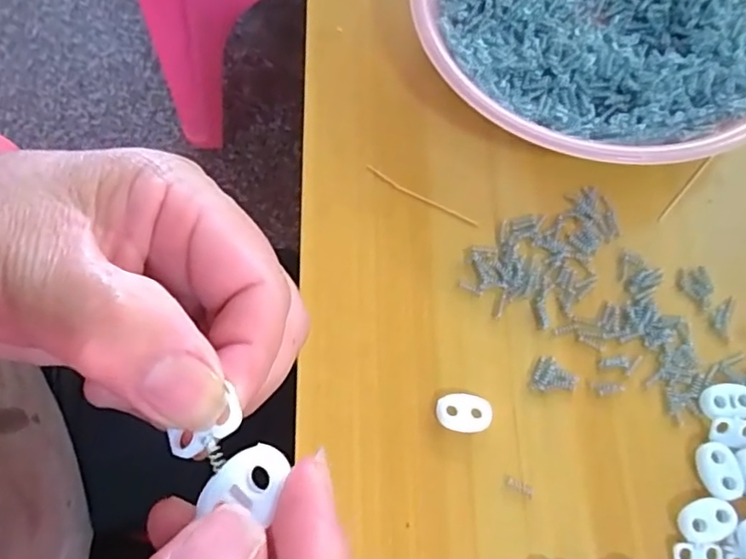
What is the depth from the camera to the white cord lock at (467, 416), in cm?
25.0
